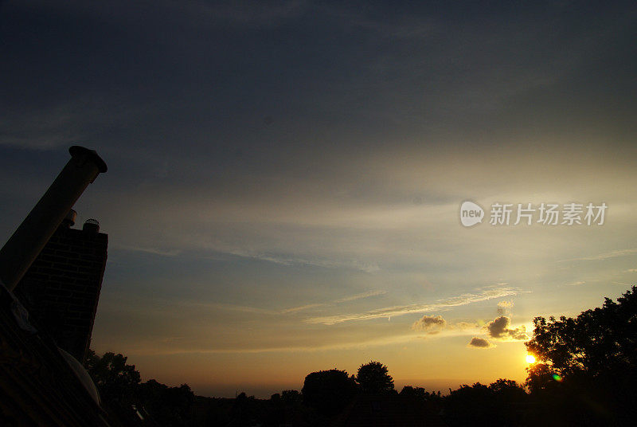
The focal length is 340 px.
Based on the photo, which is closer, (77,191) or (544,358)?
(77,191)

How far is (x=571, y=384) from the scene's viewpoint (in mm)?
46781

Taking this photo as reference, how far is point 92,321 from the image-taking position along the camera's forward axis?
562cm

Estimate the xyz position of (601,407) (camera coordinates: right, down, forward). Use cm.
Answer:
(3307, 2265, 3934)

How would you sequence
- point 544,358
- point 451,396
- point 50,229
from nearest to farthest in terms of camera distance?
point 50,229 → point 544,358 → point 451,396

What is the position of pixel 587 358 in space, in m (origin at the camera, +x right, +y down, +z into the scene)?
(37.33, 20.08, 46.78)

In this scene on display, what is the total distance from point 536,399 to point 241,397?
54292 mm

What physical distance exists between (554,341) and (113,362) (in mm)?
71844

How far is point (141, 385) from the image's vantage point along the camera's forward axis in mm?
39750

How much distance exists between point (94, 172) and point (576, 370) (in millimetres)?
64240

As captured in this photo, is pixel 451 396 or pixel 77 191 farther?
pixel 451 396

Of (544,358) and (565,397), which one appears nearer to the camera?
(565,397)

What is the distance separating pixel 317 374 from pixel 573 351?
50.5 meters

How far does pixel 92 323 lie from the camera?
5.62 metres

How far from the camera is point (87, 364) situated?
4491cm

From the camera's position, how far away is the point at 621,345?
137 ft

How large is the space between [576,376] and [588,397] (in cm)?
649

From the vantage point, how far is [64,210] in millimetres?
4102

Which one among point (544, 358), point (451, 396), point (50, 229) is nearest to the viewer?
point (50, 229)

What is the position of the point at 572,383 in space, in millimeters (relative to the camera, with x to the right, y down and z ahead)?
(35230, 23615, 46781)

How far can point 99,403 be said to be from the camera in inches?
130

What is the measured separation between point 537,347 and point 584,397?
13.9 meters

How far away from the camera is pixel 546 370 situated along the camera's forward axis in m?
54.6
